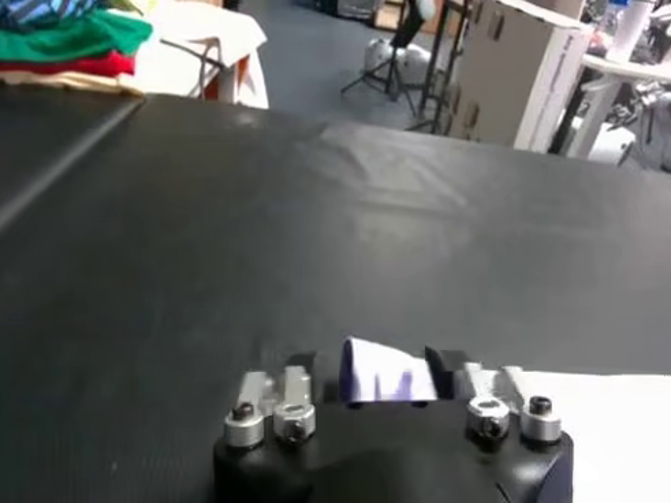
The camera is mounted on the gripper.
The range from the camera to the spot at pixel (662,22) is 234.2 cm.
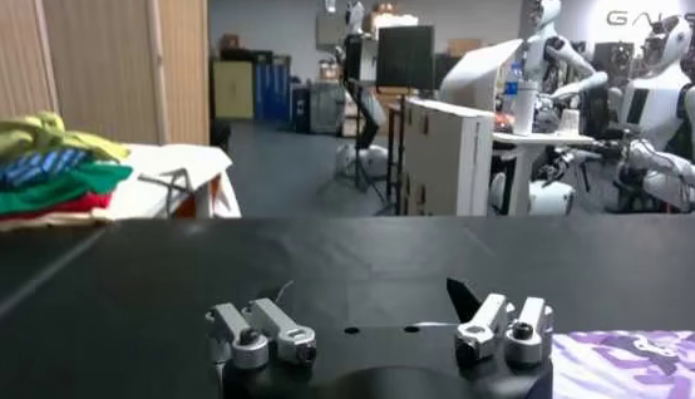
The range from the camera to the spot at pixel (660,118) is 177.8 cm.
